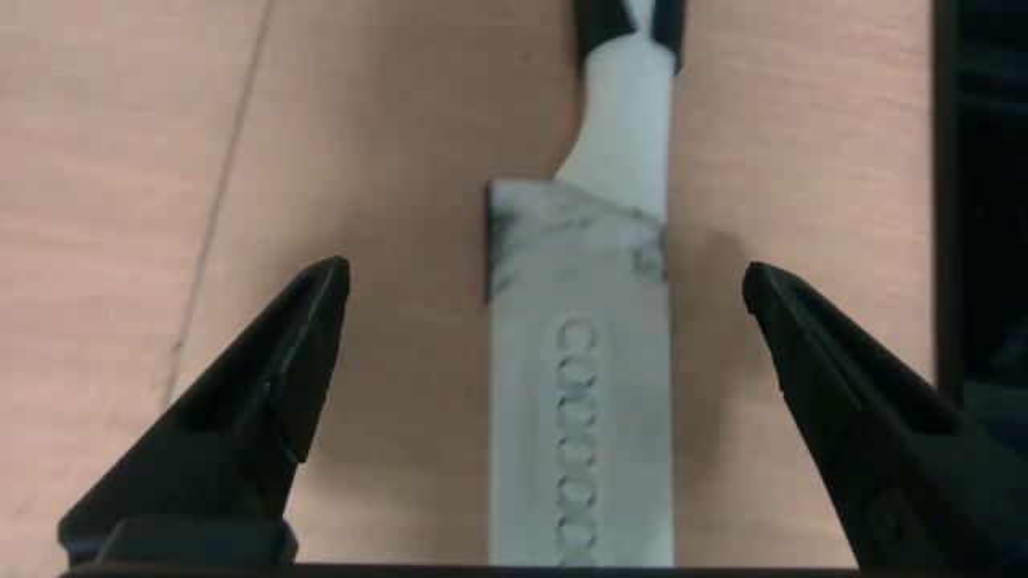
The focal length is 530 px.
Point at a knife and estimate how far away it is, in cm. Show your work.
Location: (580, 331)
Opposite edges: (490, 280), (665, 284)
Span in pixels = sqrt((665 - 490)^2 + (284 - 280)^2) = 175 px
True span: about 4.4 cm
Depth = focal length * true span / span in pixels = 530 * 4.4 / 175 = 13.3 cm
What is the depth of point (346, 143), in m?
0.143
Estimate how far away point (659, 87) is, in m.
0.142
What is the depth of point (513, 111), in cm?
14.8
